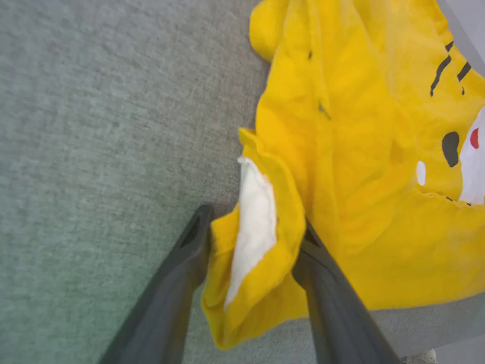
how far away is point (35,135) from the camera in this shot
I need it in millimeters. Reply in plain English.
Point (35,135) has a depth from the camera of 76 mm.
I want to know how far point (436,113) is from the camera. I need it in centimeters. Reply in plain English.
From the lens, point (436,113) is about 18.1 cm away.
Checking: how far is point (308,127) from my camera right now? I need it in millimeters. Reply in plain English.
Along the camera's viewing axis, point (308,127) is 93 mm out.
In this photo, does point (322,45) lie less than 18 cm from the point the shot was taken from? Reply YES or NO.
YES.
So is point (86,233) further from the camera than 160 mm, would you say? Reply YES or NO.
NO.
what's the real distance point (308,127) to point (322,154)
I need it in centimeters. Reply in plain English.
The Euclidean distance from point (308,127) to point (322,154) measures 1.1 cm.
